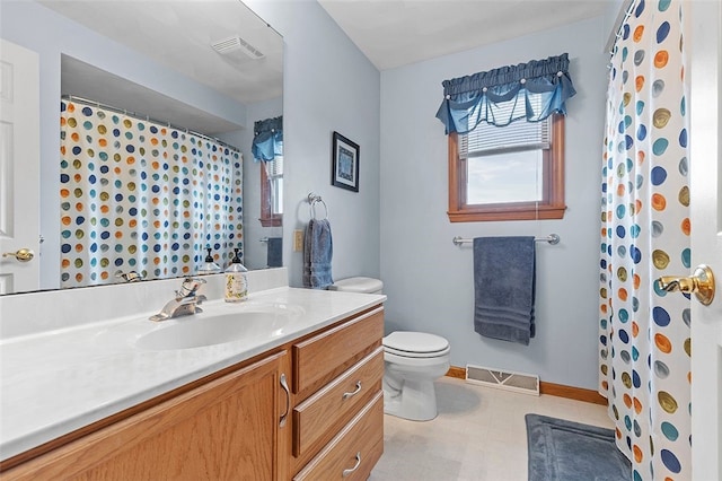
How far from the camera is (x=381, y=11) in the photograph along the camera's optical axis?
2.04m

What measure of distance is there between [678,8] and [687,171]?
0.53 metres

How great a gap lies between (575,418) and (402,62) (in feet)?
8.70

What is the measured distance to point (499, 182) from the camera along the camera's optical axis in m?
2.40

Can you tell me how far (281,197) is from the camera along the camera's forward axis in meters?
1.69

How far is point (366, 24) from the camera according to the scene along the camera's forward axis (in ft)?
7.08

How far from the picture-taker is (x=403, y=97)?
8.84ft

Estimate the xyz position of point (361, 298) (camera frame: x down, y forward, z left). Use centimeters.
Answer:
(23, 136, 0)

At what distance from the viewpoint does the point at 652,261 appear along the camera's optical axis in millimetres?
1142

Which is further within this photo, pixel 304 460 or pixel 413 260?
pixel 413 260

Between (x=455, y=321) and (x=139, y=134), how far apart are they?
7.26ft

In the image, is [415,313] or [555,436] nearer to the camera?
[555,436]

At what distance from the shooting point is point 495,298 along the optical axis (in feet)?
7.57

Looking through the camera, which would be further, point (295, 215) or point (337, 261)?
point (337, 261)

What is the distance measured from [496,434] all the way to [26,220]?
6.90 feet

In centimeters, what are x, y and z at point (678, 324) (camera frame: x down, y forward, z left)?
(25, 101, -94)

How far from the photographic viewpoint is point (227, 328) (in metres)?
1.13

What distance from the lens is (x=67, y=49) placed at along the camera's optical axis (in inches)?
35.8

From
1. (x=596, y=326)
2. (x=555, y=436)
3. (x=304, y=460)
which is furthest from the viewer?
(x=596, y=326)

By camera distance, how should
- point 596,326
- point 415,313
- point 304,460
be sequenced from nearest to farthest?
point 304,460
point 596,326
point 415,313

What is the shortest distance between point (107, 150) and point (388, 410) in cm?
185

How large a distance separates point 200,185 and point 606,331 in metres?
2.22

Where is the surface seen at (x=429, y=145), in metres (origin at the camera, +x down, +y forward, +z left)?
(-0.73, 2.60, -0.52)
